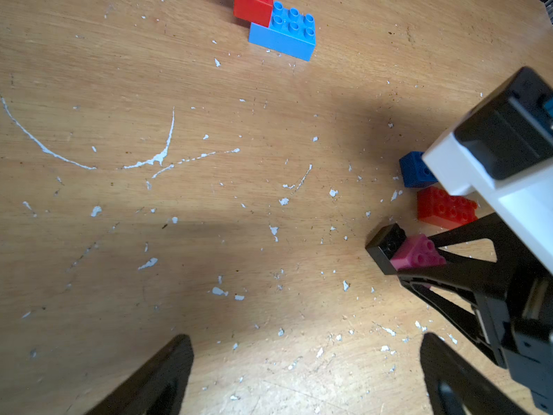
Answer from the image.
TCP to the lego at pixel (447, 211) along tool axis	15.6 cm
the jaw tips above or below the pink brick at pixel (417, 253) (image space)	below
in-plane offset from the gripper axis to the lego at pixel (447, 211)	15.4 cm right and 2.3 cm down
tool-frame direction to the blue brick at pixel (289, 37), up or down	up
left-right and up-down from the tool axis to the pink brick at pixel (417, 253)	9.3 cm right and 2.4 cm down
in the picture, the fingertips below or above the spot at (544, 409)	above
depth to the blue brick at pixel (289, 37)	22.4 cm
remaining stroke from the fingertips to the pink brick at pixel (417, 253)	8.9 cm
